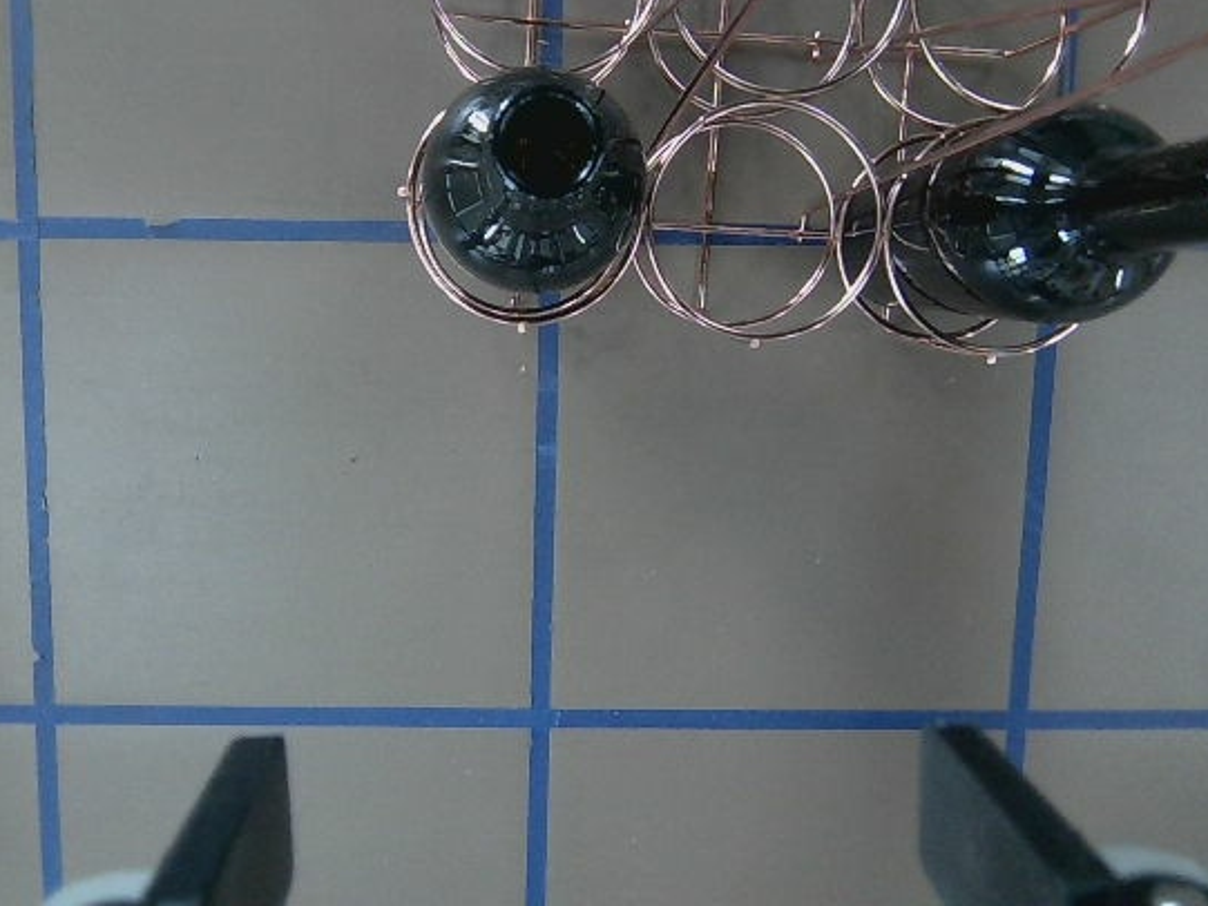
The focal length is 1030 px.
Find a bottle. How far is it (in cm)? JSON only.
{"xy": [543, 197], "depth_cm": 23.2}
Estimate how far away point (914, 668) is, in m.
0.512
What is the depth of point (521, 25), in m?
0.475
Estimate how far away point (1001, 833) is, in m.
0.121
